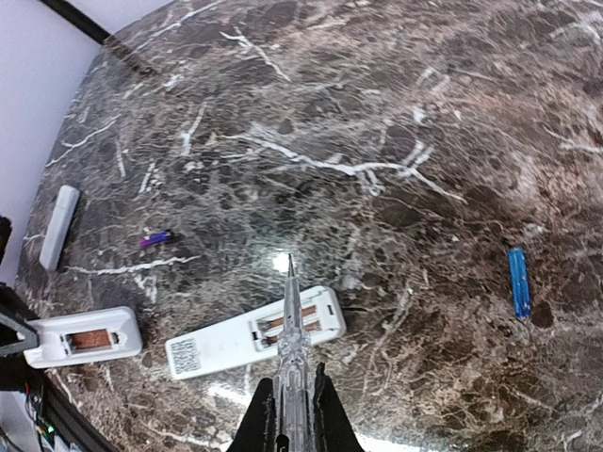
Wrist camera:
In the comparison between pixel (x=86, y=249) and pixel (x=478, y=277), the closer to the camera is pixel (x=478, y=277).
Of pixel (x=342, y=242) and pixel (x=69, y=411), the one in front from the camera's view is pixel (x=342, y=242).
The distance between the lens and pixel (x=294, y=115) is 0.28 metres.
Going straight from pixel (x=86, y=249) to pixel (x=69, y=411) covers 0.23 metres.
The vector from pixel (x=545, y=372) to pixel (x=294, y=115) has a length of 0.28 metres.
